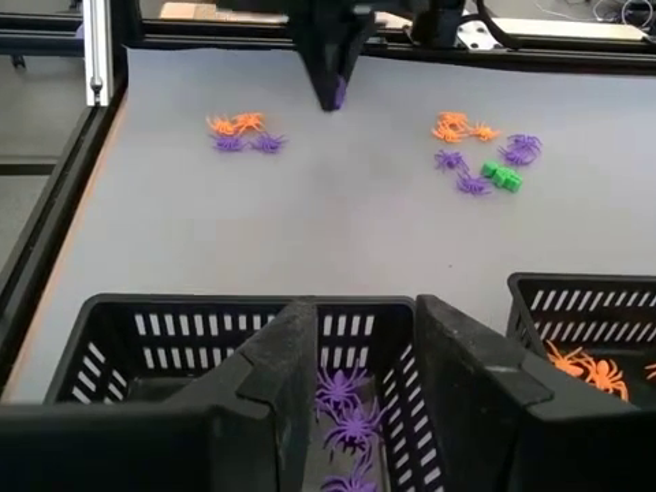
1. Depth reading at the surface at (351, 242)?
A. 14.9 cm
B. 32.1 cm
B.
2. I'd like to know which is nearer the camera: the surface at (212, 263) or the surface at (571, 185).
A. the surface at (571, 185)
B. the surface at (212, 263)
B.
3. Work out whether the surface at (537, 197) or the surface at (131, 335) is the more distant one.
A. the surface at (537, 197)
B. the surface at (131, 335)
A.
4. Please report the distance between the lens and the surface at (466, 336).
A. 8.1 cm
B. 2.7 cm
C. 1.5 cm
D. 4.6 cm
A.
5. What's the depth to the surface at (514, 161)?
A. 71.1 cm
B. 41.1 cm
B.
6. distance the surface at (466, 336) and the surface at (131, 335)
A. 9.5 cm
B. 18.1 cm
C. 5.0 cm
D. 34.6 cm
B.
